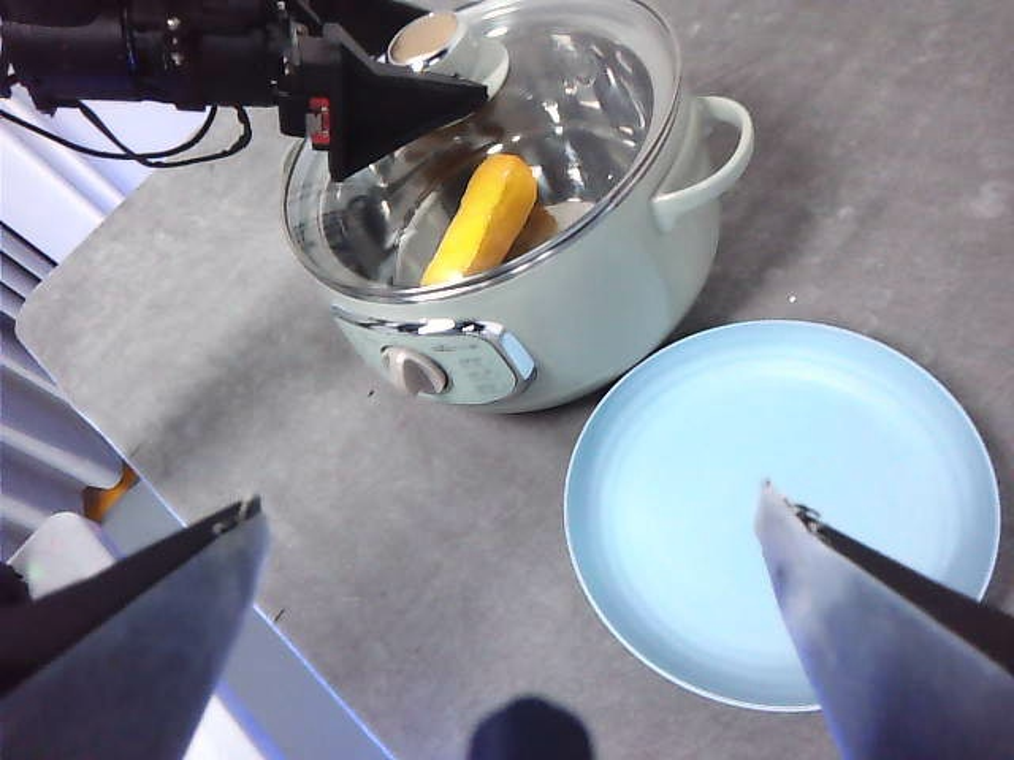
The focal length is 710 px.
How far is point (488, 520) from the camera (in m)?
0.425
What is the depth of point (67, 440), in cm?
151.7
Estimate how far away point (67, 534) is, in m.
0.561
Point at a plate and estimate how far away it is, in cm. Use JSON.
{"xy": [818, 410], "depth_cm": 38.2}
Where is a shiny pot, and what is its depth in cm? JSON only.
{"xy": [523, 336], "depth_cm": 36.4}
